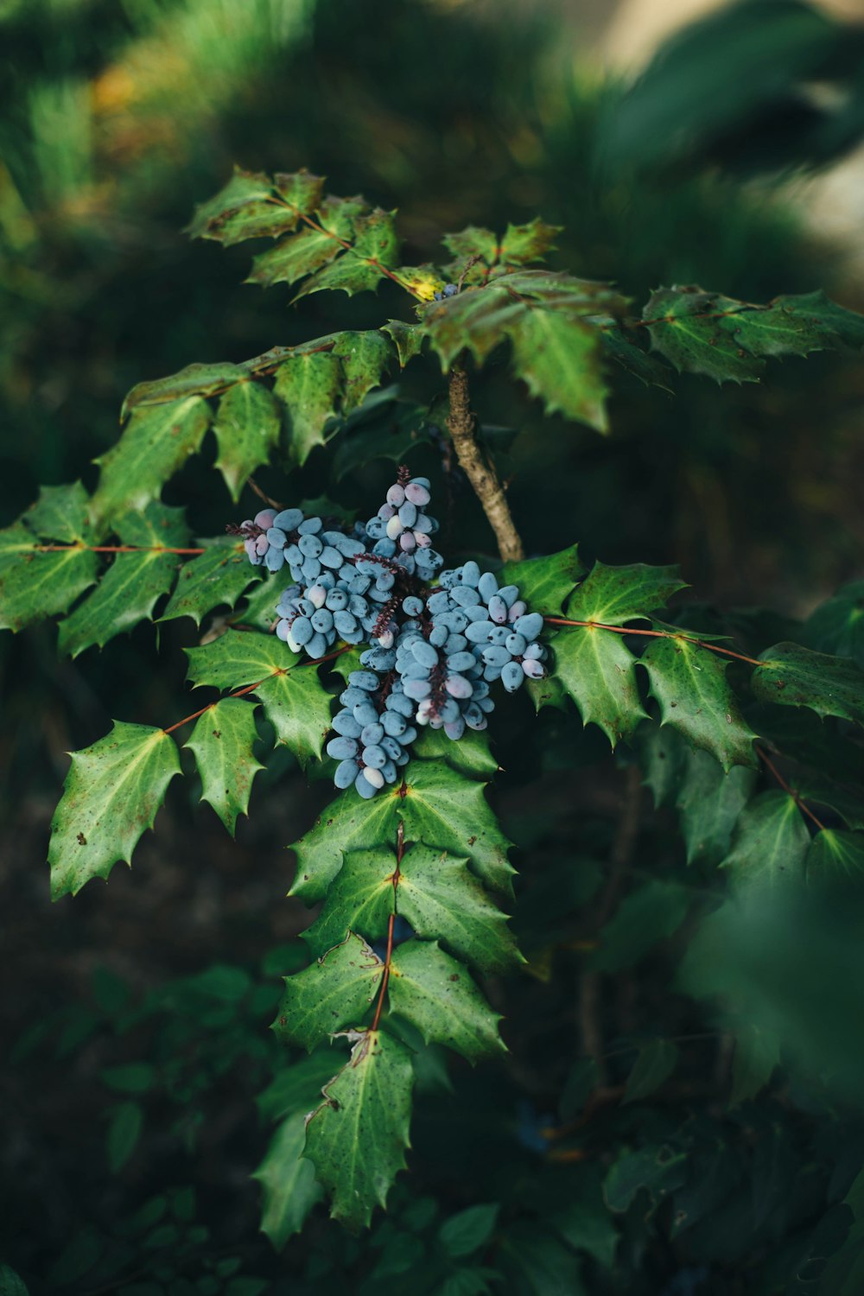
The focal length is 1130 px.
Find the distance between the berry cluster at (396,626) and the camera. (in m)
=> 0.459 metres
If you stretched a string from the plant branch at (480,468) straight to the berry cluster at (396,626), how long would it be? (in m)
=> 0.088 metres
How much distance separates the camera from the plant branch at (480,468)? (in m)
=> 0.498 metres
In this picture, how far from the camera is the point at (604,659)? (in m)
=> 0.454 metres
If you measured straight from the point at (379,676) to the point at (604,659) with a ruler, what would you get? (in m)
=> 0.091 metres
